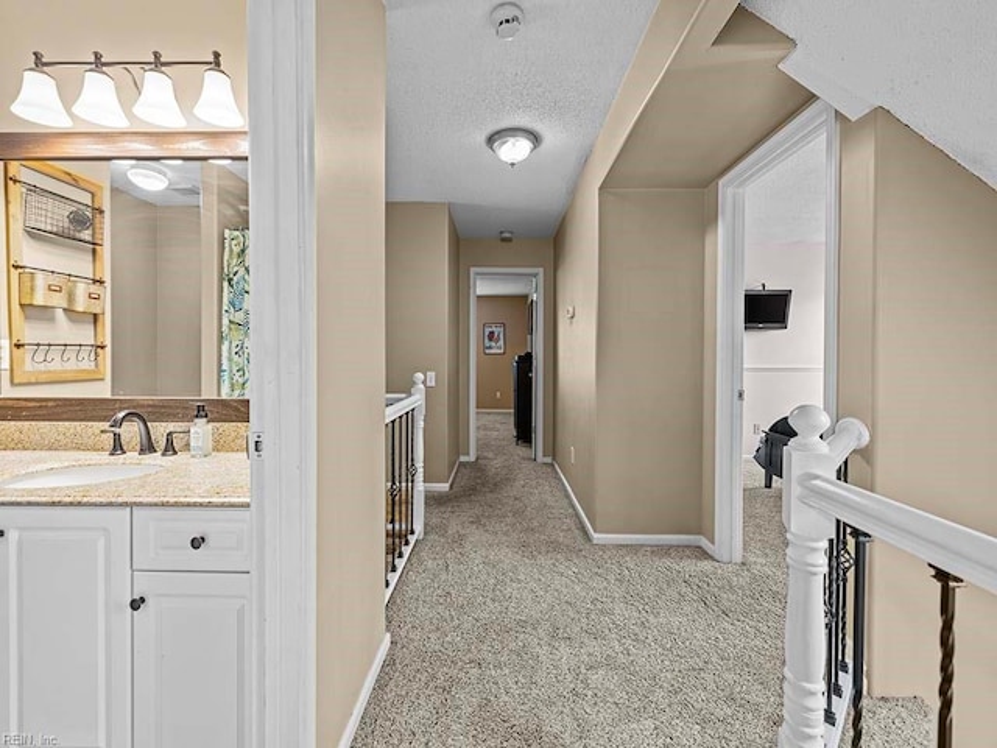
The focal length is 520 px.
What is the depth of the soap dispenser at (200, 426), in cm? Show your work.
Edge pixels: (201, 402), (200, 457)
Real size ≈ 18.5 cm
Size in the image = √((201 - 200)² + (457 - 402)²) = 55 px
Depth = focal length · real size / size in the image = 520 · 18.5 / 55 = 174.9 cm
